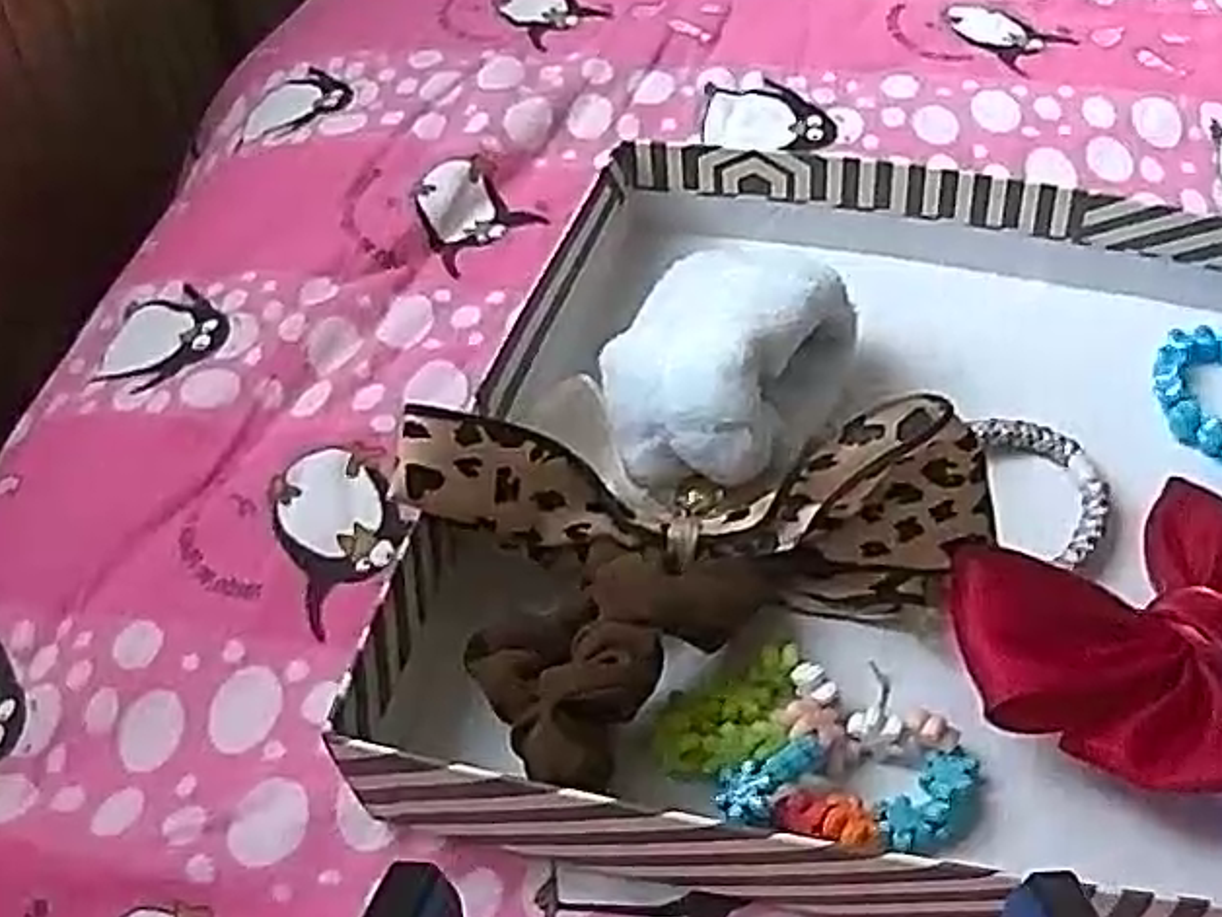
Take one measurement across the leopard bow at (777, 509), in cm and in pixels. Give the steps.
Real size ≈ 12.7 cm
Opposite edges: (432, 519), (992, 504)
Apparent size = √((992 − 432)² + (519 − 504)²) = 560 px
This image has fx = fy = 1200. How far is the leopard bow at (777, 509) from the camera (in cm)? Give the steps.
Distance = focal length × real size ÷ apparent size = 1200 × 12.7 ÷ 560 = 27.2 cm
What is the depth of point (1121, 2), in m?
0.449
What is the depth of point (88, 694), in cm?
27.8
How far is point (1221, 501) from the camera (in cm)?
29.8
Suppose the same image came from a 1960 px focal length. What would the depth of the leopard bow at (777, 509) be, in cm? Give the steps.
Distance = focal length × real size ÷ apparent size = 1960 × 12.7 ÷ 560 = 44.5 cm
